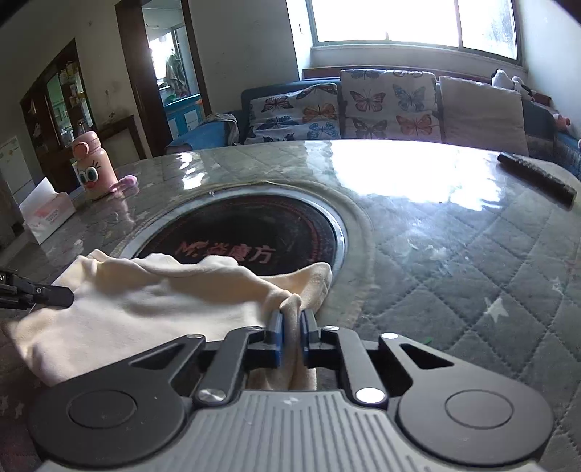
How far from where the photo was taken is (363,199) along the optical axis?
0.30 metres

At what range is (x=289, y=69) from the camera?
1.65 metres

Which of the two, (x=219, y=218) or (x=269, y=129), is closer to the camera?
(x=219, y=218)

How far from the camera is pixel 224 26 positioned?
4.847 feet

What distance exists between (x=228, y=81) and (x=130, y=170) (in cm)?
163.8

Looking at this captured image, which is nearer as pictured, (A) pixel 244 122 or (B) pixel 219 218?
(B) pixel 219 218

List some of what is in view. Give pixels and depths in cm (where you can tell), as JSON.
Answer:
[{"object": "black remote", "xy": [534, 178]}, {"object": "tissue box", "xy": [47, 214]}, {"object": "pink cartoon bottle", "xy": [93, 171], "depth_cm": 45.1}, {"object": "butterfly-cushion sofa", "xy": [363, 105], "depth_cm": 145.3}]

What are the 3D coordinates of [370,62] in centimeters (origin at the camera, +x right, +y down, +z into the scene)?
(70.1, -167.6, 188.5)

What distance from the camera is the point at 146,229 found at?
0.33 m

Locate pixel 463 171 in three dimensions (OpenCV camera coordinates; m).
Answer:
(0.265, -0.123, 0.339)

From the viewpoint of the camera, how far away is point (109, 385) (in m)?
0.05

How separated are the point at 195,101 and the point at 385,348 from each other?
12.951 feet

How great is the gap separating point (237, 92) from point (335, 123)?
87.8 cm

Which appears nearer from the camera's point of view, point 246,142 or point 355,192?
point 355,192

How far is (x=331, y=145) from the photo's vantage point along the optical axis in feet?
1.56

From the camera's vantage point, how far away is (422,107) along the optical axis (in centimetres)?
133.0

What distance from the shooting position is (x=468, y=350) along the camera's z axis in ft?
0.47

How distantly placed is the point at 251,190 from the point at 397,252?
8.75 inches
